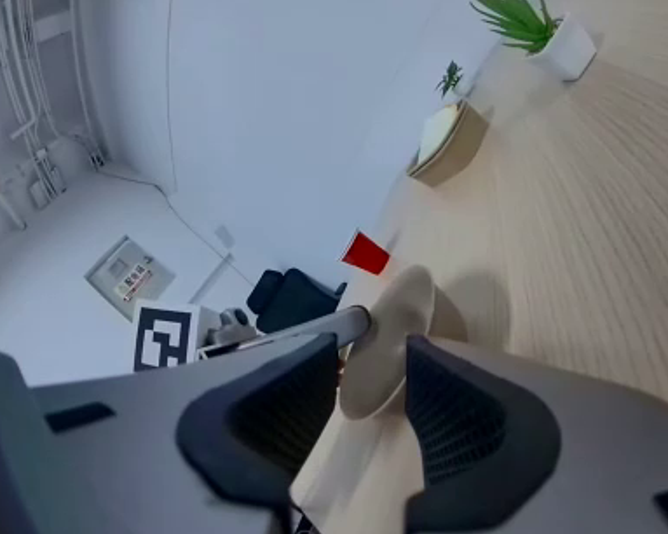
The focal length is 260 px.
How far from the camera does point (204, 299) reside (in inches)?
77.49

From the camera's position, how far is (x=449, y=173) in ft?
1.204

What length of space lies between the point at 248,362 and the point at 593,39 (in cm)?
37.4

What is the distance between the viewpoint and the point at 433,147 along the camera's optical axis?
0.370 meters

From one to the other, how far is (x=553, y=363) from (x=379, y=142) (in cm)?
104.5

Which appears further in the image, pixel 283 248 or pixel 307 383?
pixel 283 248

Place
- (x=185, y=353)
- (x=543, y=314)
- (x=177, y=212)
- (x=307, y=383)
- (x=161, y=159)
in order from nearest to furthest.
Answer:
(x=307, y=383) < (x=543, y=314) < (x=185, y=353) < (x=161, y=159) < (x=177, y=212)

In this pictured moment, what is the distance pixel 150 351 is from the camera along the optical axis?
18.6 cm

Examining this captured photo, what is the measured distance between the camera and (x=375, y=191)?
3.888ft

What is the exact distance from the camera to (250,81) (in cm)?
99.2

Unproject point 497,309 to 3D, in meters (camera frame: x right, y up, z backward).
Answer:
(0.106, -0.032, -0.157)

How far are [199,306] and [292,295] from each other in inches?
71.18

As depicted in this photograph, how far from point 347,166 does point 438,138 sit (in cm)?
83.7

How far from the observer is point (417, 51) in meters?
0.650

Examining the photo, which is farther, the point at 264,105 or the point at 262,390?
the point at 264,105

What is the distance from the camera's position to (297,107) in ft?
3.309

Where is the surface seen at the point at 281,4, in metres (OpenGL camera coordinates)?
(-0.236, 0.948, -0.680)
